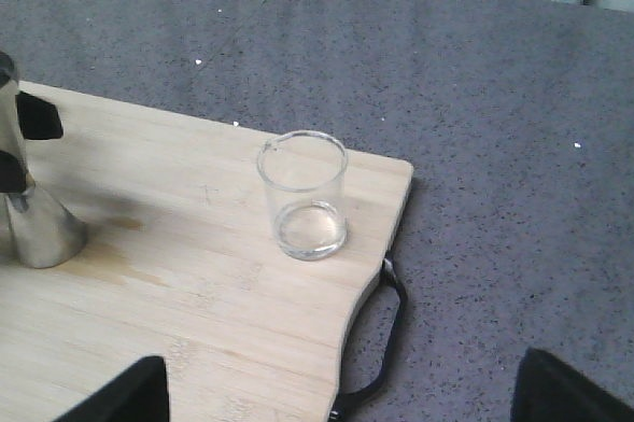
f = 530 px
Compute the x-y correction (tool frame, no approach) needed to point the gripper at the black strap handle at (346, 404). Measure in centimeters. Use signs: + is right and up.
(0.0, -9.2)

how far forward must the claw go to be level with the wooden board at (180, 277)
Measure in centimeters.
18.2

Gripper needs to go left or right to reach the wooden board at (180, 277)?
left

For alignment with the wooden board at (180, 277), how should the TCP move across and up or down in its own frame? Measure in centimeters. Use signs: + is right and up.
(-9.5, -5.2)

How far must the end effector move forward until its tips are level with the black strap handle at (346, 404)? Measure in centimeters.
11.6

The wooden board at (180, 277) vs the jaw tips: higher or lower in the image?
higher

